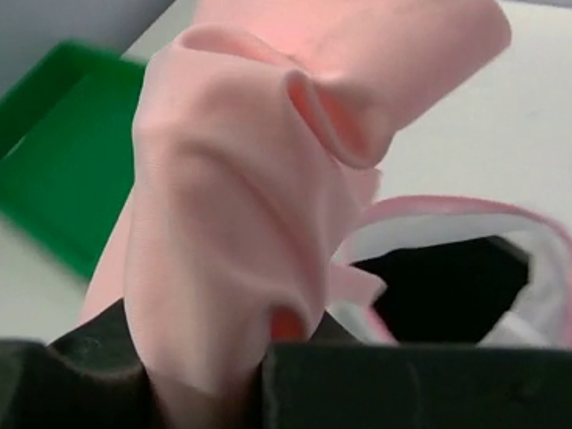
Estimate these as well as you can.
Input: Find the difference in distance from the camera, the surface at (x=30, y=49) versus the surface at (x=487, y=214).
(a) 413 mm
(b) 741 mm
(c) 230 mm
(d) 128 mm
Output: a
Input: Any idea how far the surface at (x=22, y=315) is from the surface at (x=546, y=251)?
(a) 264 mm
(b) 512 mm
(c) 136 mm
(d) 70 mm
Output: b
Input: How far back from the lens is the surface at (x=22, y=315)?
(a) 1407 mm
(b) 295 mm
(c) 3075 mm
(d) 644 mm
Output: d
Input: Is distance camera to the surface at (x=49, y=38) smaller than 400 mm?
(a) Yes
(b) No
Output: b
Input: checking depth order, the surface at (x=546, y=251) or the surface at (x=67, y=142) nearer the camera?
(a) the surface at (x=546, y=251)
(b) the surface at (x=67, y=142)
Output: a
